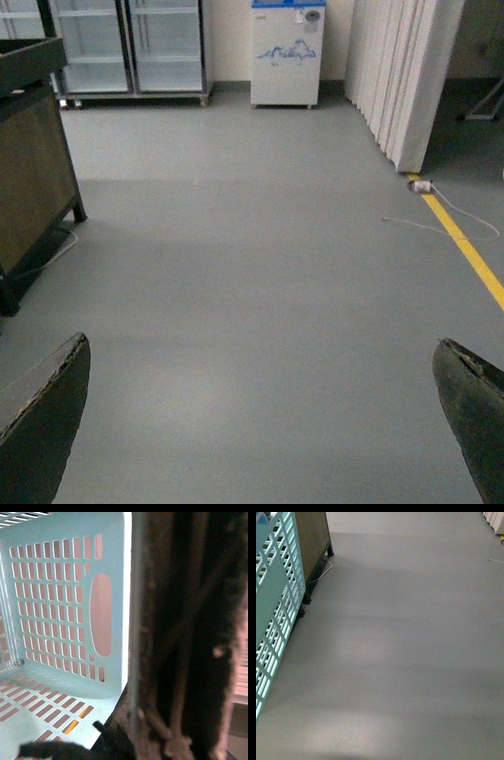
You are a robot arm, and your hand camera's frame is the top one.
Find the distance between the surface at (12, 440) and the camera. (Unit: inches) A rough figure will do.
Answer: 3
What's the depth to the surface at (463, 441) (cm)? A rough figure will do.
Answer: 9
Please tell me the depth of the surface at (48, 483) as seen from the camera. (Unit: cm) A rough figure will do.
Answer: 8
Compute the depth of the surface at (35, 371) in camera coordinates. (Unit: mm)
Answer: 80
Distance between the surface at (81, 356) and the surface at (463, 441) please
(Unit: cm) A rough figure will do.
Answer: 9
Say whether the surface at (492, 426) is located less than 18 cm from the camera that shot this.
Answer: Yes
